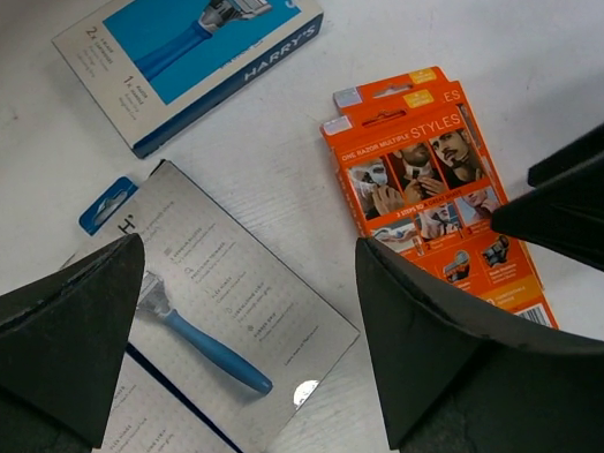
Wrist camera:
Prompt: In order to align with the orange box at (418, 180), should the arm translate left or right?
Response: Right

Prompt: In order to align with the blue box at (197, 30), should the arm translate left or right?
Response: Left

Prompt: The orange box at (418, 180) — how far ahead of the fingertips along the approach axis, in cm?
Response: 12.9 cm

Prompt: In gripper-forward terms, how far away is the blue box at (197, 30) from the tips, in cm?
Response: 24.4 cm

